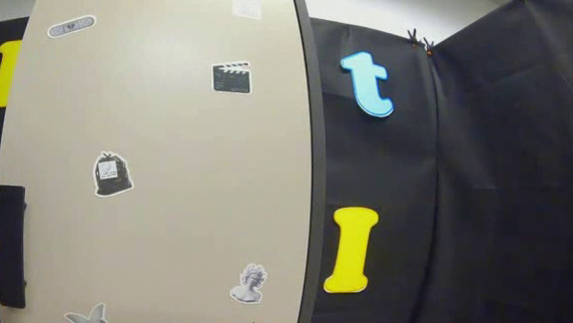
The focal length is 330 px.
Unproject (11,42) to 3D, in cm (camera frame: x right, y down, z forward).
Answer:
(-88.3, -51.7, 73.8)

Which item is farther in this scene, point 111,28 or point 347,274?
point 347,274

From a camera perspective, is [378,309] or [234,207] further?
[378,309]

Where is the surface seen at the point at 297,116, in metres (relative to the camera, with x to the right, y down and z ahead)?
(0.013, -0.054, 0.347)

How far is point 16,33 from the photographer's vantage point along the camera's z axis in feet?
2.47

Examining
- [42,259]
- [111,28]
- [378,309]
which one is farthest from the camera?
[378,309]

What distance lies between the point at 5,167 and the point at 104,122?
0.437 ft

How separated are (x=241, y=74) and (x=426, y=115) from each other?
75.1 centimetres

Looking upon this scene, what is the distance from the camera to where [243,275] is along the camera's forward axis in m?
0.31

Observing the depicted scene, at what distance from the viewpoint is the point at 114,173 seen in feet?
0.96

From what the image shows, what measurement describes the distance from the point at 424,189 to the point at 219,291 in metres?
0.74

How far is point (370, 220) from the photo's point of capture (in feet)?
2.73

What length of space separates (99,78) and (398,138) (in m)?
0.79

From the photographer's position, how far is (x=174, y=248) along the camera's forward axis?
0.977 ft

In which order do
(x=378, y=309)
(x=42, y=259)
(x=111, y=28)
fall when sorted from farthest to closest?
(x=378, y=309) > (x=111, y=28) > (x=42, y=259)

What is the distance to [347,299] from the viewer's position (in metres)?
0.79

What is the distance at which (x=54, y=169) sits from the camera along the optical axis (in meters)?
0.27

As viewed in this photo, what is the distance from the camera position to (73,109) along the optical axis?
0.953ft

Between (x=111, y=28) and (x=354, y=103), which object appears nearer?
(x=111, y=28)

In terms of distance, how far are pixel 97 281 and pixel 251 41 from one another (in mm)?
351

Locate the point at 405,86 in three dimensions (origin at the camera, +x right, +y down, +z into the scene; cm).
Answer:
(38.1, -25.4, 92.5)

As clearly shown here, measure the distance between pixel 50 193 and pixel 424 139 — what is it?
0.92 meters

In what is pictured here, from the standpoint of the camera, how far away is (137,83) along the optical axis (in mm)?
316
